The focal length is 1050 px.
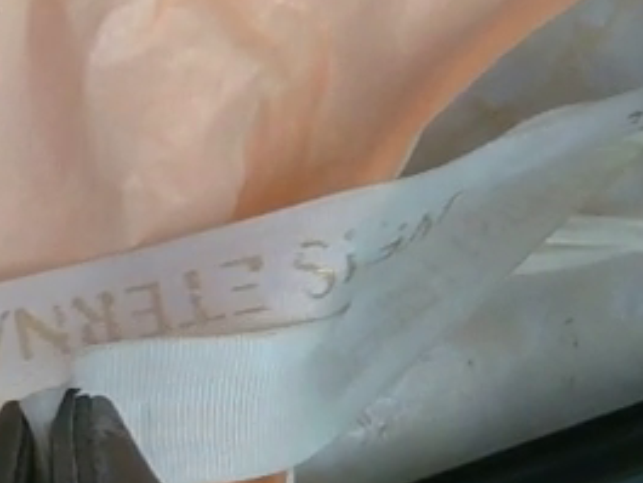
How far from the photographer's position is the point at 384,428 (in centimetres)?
26.3

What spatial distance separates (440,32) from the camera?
189 mm

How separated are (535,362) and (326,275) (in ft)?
0.38

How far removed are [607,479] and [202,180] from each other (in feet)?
0.39

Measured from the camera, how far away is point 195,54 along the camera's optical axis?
0.18 meters

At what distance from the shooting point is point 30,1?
17.8 centimetres

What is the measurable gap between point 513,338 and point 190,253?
0.12 meters

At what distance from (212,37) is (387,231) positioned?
4.4cm

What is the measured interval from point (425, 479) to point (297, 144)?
0.11 metres

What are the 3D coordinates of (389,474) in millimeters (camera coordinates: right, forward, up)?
(15, 264, -57)

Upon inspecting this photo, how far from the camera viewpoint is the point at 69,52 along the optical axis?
17.6 centimetres

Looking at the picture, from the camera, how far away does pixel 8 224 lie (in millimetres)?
179

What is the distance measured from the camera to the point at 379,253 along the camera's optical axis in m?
0.18

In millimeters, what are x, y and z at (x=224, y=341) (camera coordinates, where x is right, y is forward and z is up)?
(-16, 170, -16)

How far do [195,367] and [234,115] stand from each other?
4.3cm

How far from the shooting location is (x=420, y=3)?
0.19m

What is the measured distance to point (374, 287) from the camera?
0.600ft

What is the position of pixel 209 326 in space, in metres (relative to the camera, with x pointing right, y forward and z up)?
(-0.019, 0.174, -0.014)
